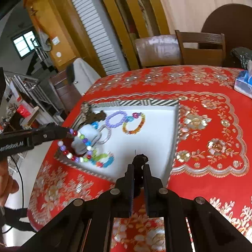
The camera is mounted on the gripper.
Compared with pixel (68, 166), is the black scrunchie at pixel (139, 158) closer to the camera? Write 1 for yes and 0 for no.
1
Compared with pixel (60, 107), is pixel (66, 90) closer to the camera? Write 1 for yes and 0 for no.
1
Compared with pixel (210, 161), is pixel (85, 72) closer to the camera? Write 1 for yes and 0 for no.
0
Compared with pixel (217, 156), is pixel (104, 141) closer to the camera? Write 1 for yes and 0 for no.
0
For the log: distance between pixel (217, 156) and the black scrunchie at pixel (139, 158)? [mm]
Around 190 mm.
Based on this photo, what's the distance between pixel (85, 72) and pixel (60, 107)? [mm]
Around 1703 mm.
